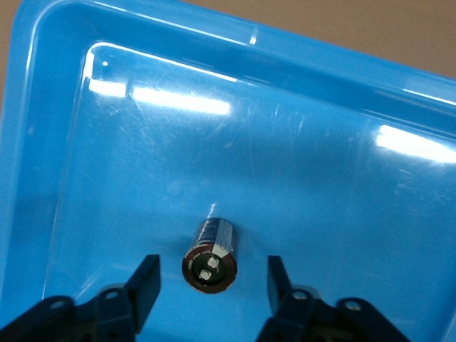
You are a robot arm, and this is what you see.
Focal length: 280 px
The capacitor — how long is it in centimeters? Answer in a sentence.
Measured end to end, the capacitor is approximately 4.8 centimeters.
